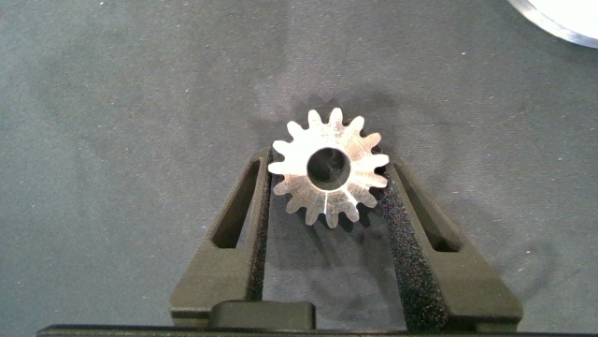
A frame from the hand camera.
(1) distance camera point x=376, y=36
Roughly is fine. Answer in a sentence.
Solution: The z-distance from the camera to point x=376, y=36 is 12 centimetres.
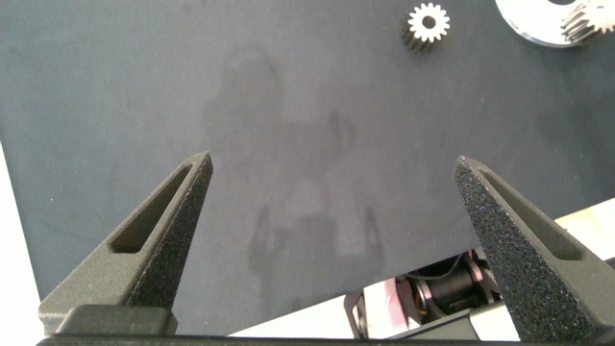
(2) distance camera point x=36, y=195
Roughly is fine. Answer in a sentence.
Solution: The z-distance from the camera to point x=36, y=195 is 32 centimetres.
